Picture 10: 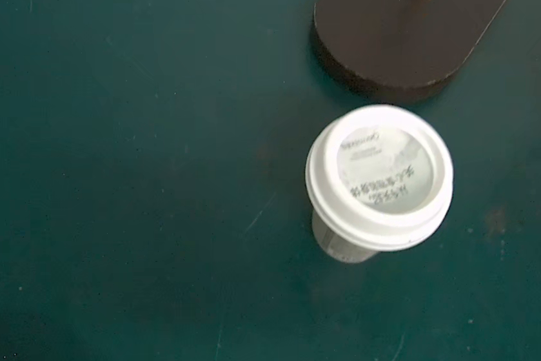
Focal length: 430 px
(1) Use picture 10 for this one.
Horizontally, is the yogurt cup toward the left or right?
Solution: Right.
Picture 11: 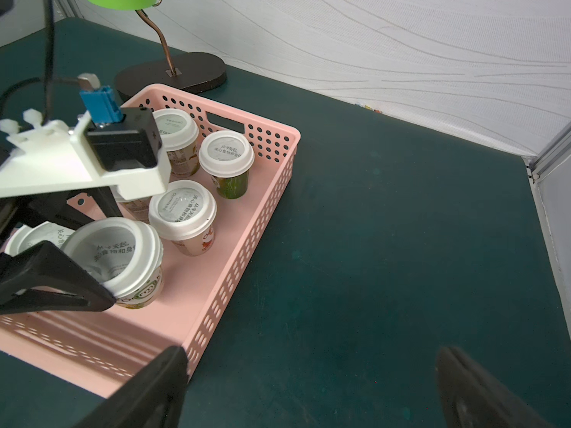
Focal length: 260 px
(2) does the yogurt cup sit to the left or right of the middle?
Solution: Left.
